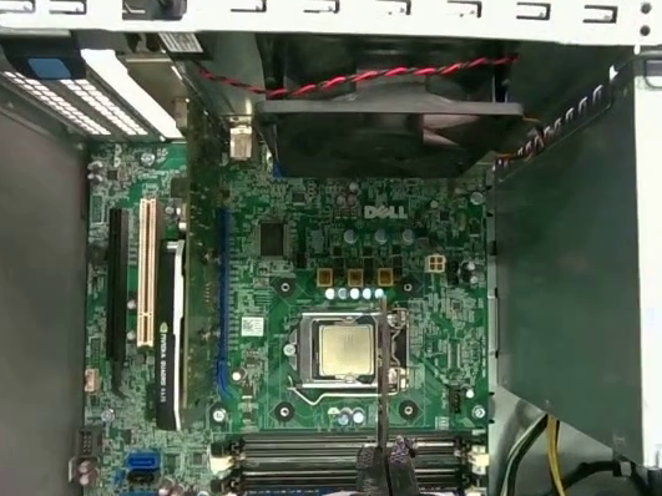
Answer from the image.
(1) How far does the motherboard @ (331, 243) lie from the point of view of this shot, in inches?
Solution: The motherboard @ (331, 243) sits about 12.0 inches away.
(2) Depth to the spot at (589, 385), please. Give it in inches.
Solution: I'd say 7.6 inches.
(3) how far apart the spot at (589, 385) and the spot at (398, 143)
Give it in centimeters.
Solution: Straight line: 12.6 centimeters.
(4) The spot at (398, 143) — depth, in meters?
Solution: Maybe 0.207 meters.
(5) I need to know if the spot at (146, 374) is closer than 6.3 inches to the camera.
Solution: no
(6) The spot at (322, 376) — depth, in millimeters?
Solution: Estimated at 293 millimeters.
